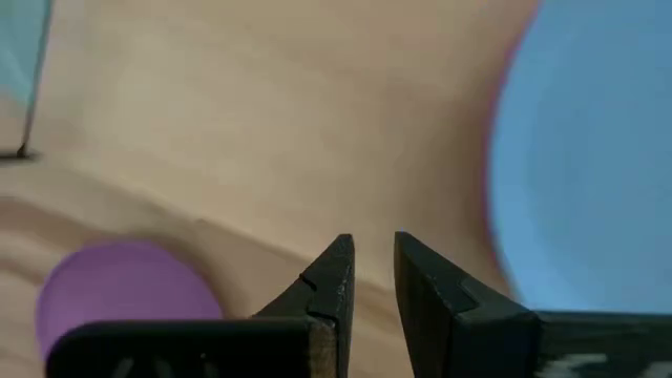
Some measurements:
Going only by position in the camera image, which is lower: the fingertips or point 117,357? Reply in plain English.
Point 117,357 is lower in the camera image.
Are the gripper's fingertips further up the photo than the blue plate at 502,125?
No.
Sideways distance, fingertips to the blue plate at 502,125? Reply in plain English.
About 53 mm right, I think.
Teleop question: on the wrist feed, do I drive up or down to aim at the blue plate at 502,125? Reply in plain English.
Move the hand up.
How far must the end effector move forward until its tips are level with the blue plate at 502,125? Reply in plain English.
Roughly 41 mm.
